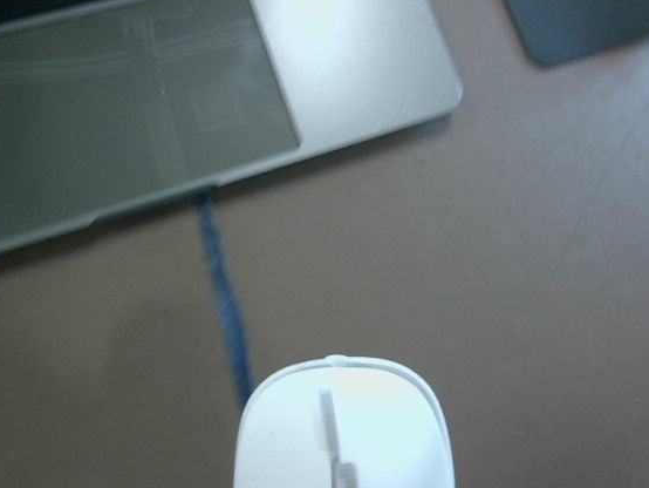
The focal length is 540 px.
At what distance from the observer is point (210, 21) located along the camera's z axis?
255 mm

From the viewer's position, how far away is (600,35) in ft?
0.979

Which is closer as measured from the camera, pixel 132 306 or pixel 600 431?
pixel 132 306

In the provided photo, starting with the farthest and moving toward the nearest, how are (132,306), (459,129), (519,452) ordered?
(459,129), (519,452), (132,306)

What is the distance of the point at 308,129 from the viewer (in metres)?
0.254

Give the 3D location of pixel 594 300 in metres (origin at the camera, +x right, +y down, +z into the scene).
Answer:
(0.132, 0.028, 0.271)

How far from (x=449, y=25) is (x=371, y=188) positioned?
0.324ft

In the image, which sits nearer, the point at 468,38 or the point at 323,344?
the point at 323,344

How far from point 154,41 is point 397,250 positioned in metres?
0.147

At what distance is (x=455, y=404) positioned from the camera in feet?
0.814

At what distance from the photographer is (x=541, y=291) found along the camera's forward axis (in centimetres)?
26.7

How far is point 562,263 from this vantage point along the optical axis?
272 millimetres

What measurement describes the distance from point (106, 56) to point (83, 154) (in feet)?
0.152

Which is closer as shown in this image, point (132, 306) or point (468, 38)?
point (132, 306)

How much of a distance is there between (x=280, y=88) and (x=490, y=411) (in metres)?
0.177

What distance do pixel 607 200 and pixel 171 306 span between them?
0.222 m

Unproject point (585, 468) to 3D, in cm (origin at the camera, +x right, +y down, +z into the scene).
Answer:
(12.0, 10.4, 25.3)

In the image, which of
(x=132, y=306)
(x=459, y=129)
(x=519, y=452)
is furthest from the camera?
(x=459, y=129)

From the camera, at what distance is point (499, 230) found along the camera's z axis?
269mm

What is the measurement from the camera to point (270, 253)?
9.64 inches

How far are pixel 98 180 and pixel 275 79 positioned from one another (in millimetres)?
92

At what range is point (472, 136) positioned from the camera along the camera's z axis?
0.276 meters

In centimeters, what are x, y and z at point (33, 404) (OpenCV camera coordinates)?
(-11.8, 6.5, 21.5)
